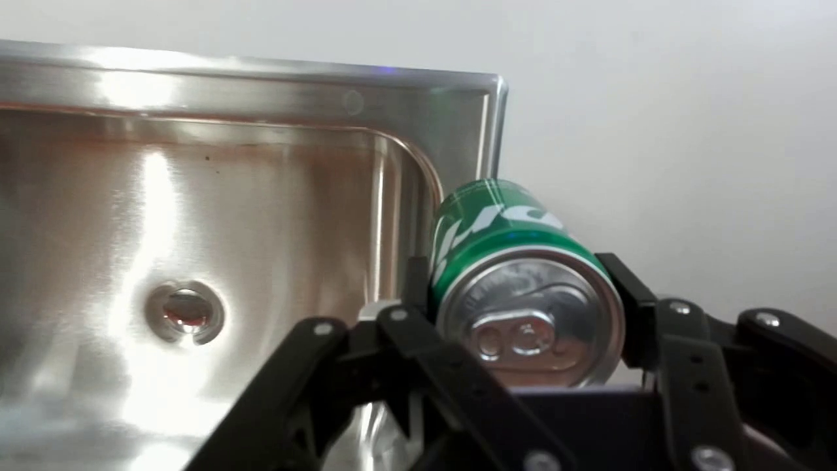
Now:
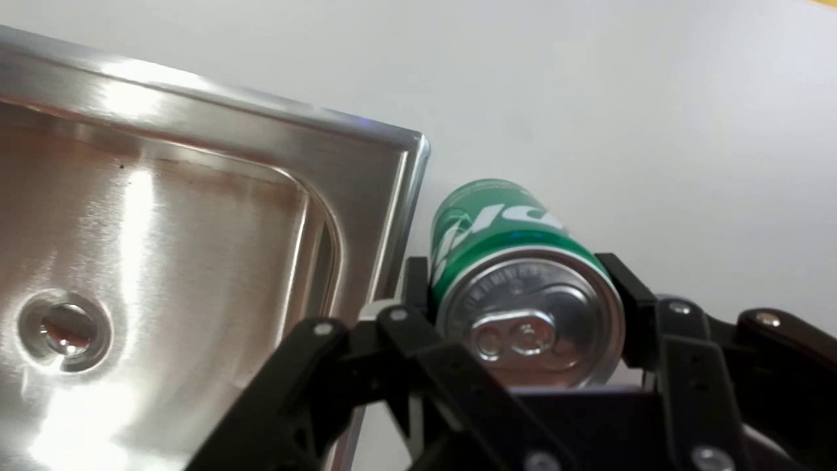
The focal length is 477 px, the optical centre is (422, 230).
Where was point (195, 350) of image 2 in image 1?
[301, 310]
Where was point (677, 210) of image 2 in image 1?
[739, 103]
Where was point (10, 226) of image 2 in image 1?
[117, 228]
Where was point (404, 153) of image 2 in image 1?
[485, 96]
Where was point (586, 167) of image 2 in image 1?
[651, 77]
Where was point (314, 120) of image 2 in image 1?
[398, 79]
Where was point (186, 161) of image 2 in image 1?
[261, 141]
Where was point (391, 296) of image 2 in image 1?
hidden
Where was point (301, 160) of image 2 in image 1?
[392, 119]
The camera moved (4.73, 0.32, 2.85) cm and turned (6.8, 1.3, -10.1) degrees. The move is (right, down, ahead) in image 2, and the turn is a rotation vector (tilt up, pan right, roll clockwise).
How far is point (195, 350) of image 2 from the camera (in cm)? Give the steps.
In image 1: (301, 310)
Lens distortion: small
Corrected for the turn = (301, 310) rotated by (-6.8, -1.3, 10.1) degrees = (269, 346)
Shift in x = 269 − 195 = 74 px
Pixels from centre = 269 − 422 = -153 px
Depth = (focal length × move right − pixels from centre × move ahead) / shift = (477 × 4.73 − (-153) × 2.85) / 74 = (2256.21 − (-436.05)) / 74 = 2692.26 / 74 = 36.4 cm
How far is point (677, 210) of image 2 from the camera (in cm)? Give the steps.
In image 1: (739, 103)
Lens distortion: small
Corrected for the turn = (739, 103) rotated by (-6.8, -1.3, 10.1) degrees = (730, 217)
Shift in x = 730 − 677 = 53 px
Pixels from centre = 730 − 422 = 308 px
Depth = (focal length × move right − pixels from centre × move ahead) / shift = (477 × 4.73 − 308 × 2.85) / 53 = (2256.21 − 877.8) / 53 = 1378.41 / 53 = 26.0 cm
